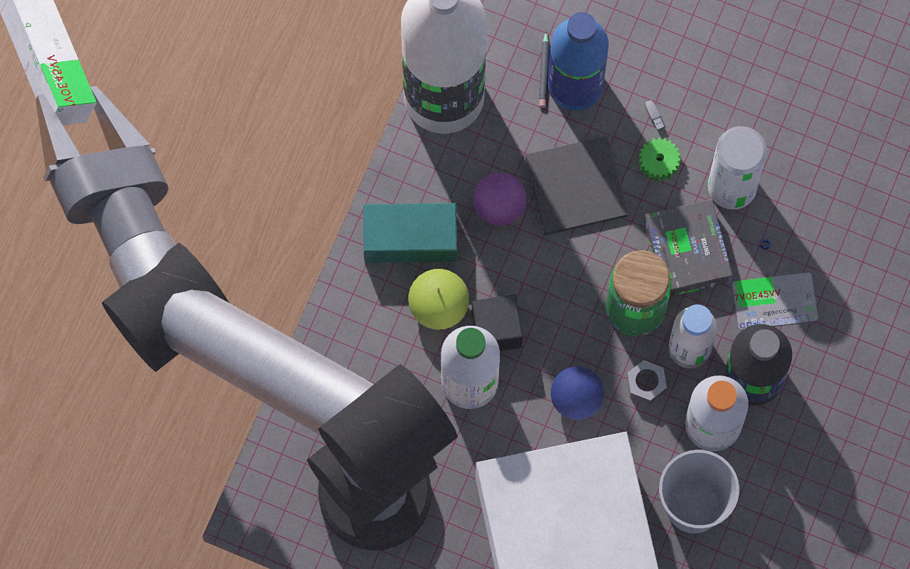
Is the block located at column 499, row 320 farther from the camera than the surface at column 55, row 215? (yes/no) no
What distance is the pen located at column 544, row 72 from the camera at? around 3.89 m
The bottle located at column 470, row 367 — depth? around 3.67 m
